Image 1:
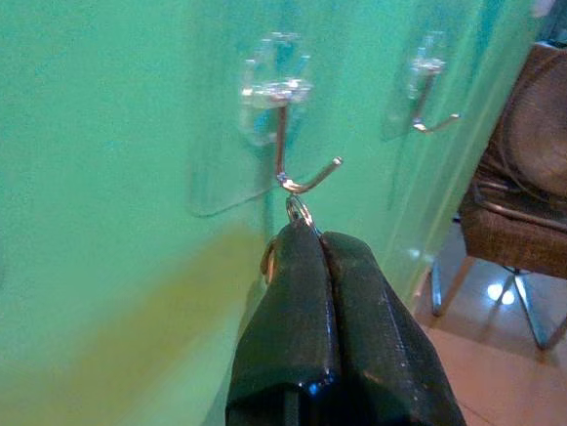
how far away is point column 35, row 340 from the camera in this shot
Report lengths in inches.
around 3.0 inches
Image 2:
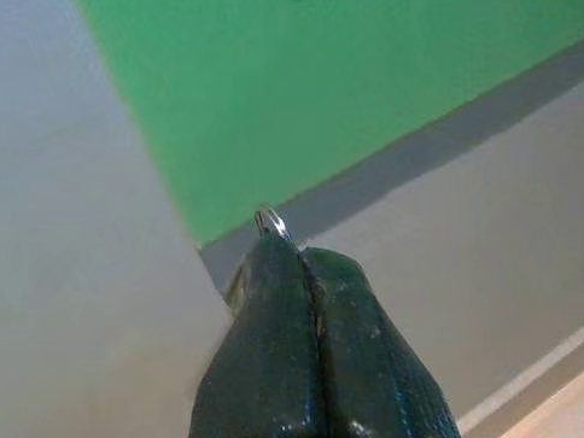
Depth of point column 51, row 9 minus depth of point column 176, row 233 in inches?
around -3.6 inches
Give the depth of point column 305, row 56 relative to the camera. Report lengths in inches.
around 12.6 inches
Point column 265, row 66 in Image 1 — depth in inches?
around 3.6 inches
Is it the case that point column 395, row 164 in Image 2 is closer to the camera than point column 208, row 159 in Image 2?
no
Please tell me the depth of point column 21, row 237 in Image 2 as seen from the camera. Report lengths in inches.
around 11.1 inches
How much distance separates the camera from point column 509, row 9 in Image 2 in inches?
around 15.8 inches
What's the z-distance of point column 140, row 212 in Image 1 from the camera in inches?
around 3.2 inches
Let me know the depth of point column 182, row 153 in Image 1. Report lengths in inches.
around 3.3 inches
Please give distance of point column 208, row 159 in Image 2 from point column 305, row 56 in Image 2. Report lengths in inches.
around 3.6 inches
